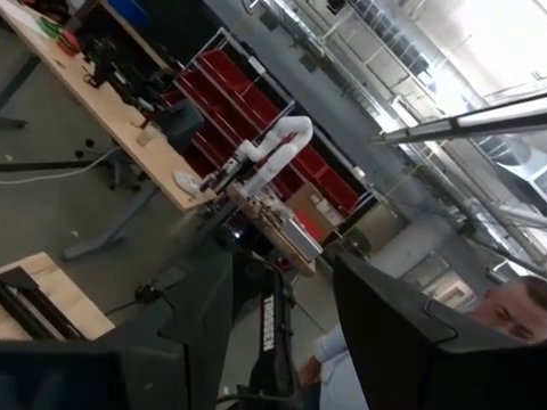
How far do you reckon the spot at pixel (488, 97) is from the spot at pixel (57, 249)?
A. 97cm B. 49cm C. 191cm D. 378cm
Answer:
D. 378cm
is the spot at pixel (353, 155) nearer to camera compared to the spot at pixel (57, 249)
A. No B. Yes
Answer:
A. No
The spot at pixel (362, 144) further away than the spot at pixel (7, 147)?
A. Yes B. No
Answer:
A. Yes
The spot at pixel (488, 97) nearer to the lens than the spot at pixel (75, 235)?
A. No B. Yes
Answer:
A. No
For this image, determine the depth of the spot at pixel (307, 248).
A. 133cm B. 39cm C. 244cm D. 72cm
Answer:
C. 244cm
